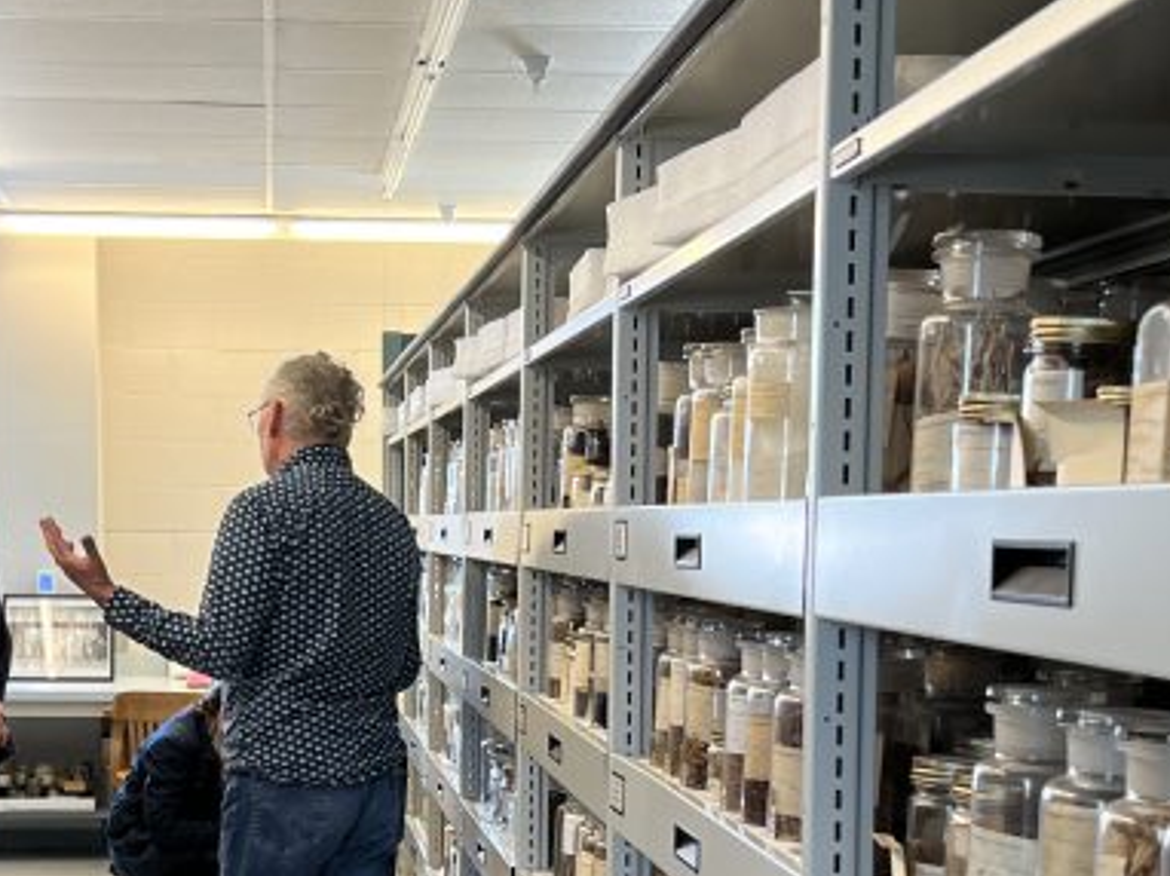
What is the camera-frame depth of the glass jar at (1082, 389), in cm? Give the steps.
Edges: (1079, 314), (1071, 486)
Actual span across the view: about 11.7 cm
Span in the image = sqrt((1079 - 1071)^2 + (486 - 314)^2) = 172 px
Focal length: about 2020 px
Distance = focal length * actual span / span in the image = 2020 * 11.7 / 172 = 137.4 cm
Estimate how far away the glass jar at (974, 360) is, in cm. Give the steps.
Edges: (983, 229), (963, 491)
Actual span across the view: about 20.6 cm
Span in the image = sqrt((983 - 963)^2 + (491 - 229)^2) = 263 px
Distance = focal length * actual span / span in the image = 2020 * 20.6 / 263 = 158.2 cm
